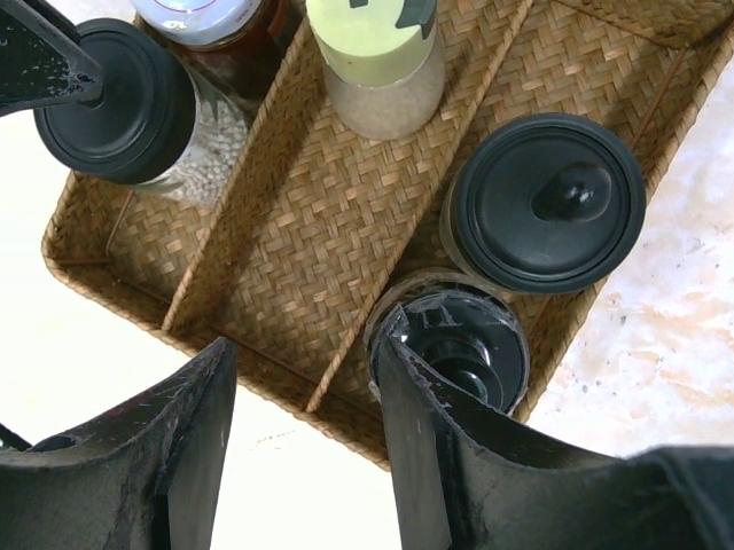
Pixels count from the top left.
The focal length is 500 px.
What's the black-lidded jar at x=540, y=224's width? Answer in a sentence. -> The physical width of the black-lidded jar at x=540, y=224 comes out to 6.3 cm.
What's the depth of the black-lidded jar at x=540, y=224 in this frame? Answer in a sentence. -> Measured from the camera, the black-lidded jar at x=540, y=224 is 16.5 cm away.
